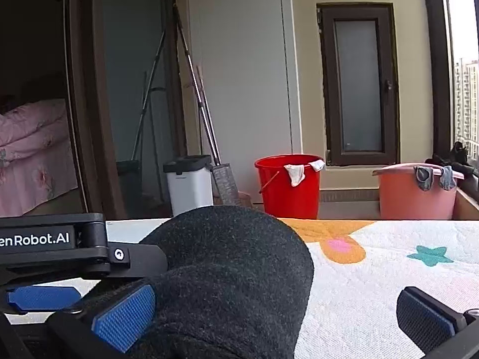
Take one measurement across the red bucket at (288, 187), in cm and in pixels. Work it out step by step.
Real size ≈ 29.6 cm
Edge pixels: (260, 185), (319, 187)
Size in the image = √((319 - 260)² + (187 - 185)²) = 59 px
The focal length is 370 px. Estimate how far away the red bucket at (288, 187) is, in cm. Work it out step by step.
Distance = focal length × real size / size in the image = 370 × 29.6 / 59 = 185.6 cm
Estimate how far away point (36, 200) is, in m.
1.69
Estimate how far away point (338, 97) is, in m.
2.12
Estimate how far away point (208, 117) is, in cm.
208.3
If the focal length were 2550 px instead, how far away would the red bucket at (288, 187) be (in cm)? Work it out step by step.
Distance = focal length × real size / size in the image = 2550 × 29.6 / 59 = 1279.3 cm
